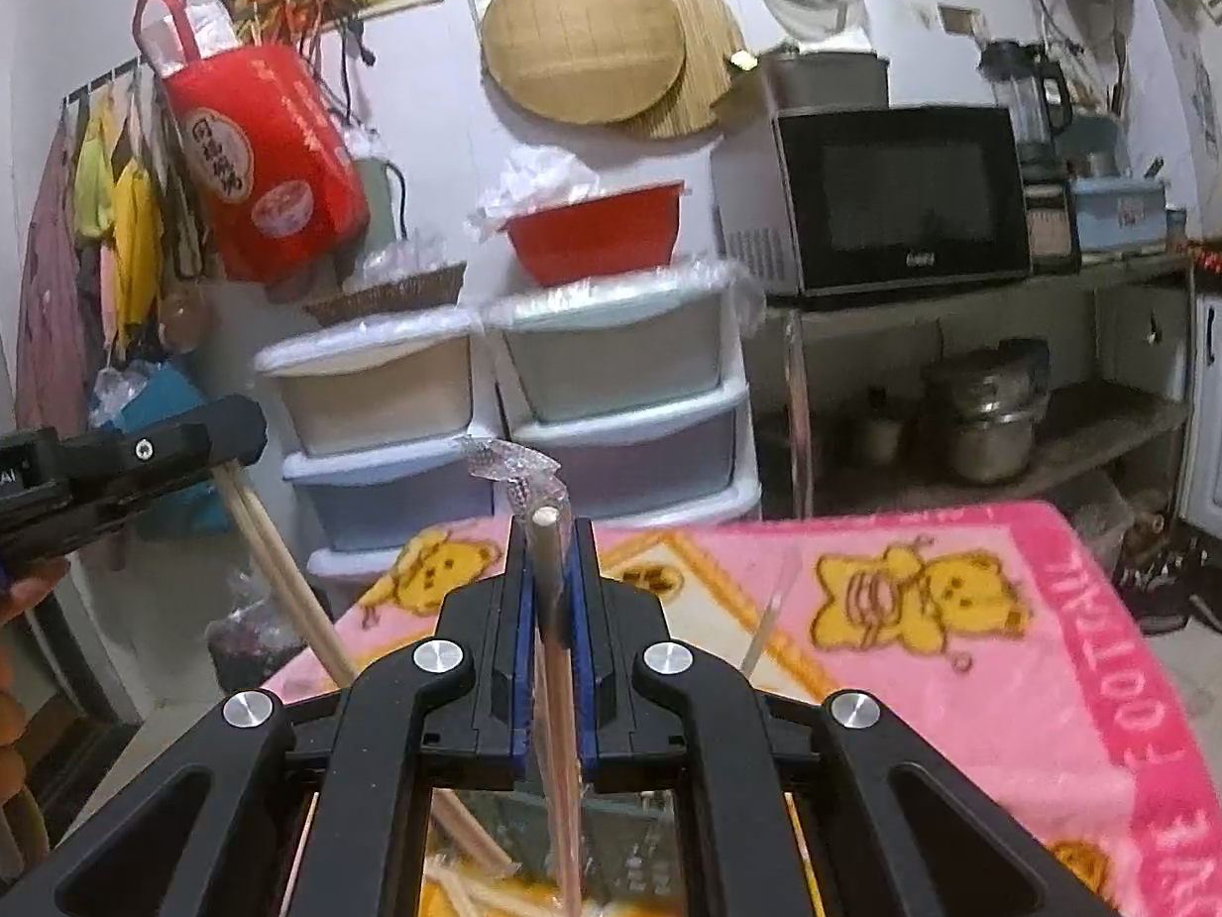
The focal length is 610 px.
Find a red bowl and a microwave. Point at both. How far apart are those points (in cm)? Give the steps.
Red bowl: at (617, 230), depth ≈ 81.2 cm
Microwave: at (860, 203), depth ≈ 73.8 cm
Offset in the image plane ≈ 34.0 cm
Depth offset = 81.2 - 73.8 = 7.4 cm
Distance = √(offset in the image plane² + depth offset²) = √(34.0² + 7.4²) = 34.8 cm
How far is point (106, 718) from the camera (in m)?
1.18
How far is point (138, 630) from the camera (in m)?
1.20
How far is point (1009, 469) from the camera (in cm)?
82.7
